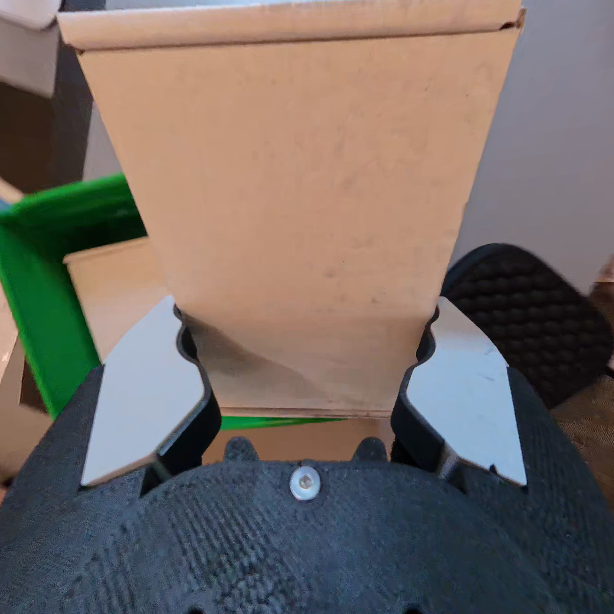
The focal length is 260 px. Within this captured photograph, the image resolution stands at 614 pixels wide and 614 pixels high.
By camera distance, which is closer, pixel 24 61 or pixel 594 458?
pixel 24 61

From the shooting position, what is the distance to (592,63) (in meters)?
0.222

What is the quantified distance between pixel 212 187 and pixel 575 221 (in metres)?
0.338

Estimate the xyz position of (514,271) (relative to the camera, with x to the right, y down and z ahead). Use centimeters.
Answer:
(19.8, -3.4, 24.7)

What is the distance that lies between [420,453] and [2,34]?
526 millimetres

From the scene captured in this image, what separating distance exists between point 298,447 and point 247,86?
36.4 centimetres

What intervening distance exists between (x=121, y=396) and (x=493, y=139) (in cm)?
33.9

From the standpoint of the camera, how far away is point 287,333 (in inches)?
4.38

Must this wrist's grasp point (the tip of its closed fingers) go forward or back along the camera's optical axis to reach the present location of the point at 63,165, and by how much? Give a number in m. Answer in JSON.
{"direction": "forward", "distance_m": 0.153}

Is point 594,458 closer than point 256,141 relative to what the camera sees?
No

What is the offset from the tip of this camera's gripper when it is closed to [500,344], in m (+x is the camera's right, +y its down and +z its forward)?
(0.196, 0.047, 0.117)

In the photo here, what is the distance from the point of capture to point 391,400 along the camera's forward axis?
0.446 feet

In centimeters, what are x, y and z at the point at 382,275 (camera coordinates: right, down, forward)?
(2.7, -1.1, 9.2)

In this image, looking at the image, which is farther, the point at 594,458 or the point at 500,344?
the point at 594,458

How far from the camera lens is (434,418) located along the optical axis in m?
0.066

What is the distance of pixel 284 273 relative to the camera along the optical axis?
3.70 inches

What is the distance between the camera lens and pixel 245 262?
0.303ft

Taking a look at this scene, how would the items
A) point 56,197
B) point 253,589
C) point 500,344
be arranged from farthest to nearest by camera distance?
1. point 500,344
2. point 56,197
3. point 253,589

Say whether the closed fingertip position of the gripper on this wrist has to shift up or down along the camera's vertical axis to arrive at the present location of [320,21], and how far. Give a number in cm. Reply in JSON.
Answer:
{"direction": "up", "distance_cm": 5.3}

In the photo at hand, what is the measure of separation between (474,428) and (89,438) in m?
0.093

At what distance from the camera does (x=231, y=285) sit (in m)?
0.098

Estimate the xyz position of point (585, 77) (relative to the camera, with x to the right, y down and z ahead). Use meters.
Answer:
(0.243, -0.200, 0.225)

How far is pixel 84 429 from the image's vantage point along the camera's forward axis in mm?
62

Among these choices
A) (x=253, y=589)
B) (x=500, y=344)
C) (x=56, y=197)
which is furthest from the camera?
(x=500, y=344)

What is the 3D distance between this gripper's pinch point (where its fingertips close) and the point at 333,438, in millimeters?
259

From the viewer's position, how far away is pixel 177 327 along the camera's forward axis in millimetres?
96

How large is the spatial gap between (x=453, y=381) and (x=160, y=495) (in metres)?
0.077
